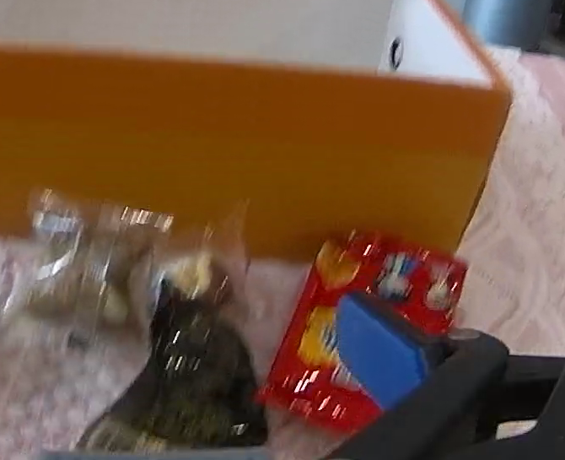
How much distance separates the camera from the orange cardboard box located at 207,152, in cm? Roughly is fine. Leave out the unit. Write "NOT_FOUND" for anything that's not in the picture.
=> 29
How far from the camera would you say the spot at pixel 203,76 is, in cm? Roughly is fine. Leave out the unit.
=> 27
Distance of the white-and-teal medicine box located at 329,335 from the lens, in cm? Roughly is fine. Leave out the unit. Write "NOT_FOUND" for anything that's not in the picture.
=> NOT_FOUND
